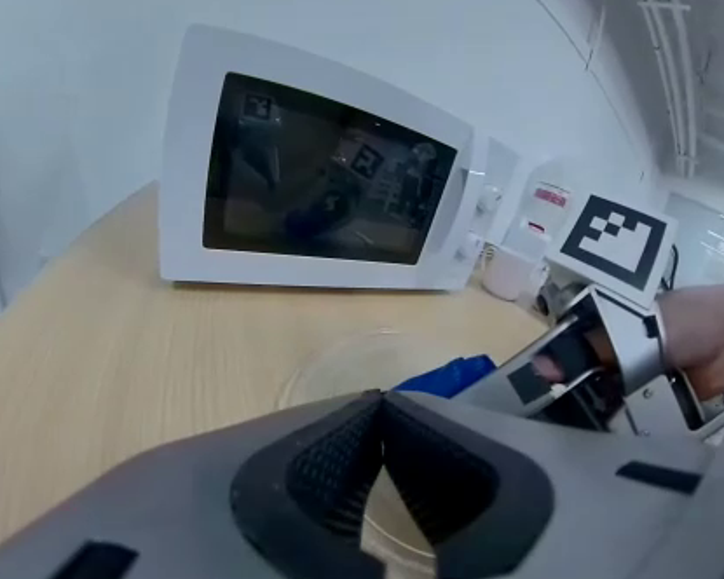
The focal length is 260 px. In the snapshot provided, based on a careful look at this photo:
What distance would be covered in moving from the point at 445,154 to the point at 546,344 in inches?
10.09

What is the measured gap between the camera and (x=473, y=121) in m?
1.038

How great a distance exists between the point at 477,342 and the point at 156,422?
343 mm

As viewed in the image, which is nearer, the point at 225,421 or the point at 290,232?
the point at 225,421

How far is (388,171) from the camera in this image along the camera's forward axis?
28.0 centimetres

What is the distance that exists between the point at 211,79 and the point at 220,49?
0.088 ft

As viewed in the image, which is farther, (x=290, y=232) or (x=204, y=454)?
(x=290, y=232)

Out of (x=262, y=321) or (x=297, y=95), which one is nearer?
(x=297, y=95)

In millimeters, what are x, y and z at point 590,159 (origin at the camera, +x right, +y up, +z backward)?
(1853, 1017, -1532)

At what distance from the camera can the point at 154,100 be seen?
57.1 cm

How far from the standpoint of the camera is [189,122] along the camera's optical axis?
17.9 centimetres

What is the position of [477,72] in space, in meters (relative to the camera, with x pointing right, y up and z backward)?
(0.525, 0.999, -0.908)

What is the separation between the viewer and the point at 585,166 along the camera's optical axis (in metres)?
1.544

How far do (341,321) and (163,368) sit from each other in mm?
181

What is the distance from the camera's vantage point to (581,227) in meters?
0.122

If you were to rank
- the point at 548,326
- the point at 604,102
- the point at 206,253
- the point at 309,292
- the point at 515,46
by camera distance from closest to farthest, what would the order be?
1. the point at 206,253
2. the point at 309,292
3. the point at 548,326
4. the point at 515,46
5. the point at 604,102

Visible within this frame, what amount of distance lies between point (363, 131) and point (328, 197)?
80 millimetres

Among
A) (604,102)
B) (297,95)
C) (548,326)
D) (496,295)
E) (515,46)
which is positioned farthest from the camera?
(604,102)

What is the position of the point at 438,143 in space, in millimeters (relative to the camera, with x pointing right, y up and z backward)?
(91, 174, -278)

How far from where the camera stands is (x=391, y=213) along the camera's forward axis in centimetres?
31.2

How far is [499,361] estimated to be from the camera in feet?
0.991

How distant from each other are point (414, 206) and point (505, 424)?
0.287 metres

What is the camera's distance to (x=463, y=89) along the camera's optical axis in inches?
36.84
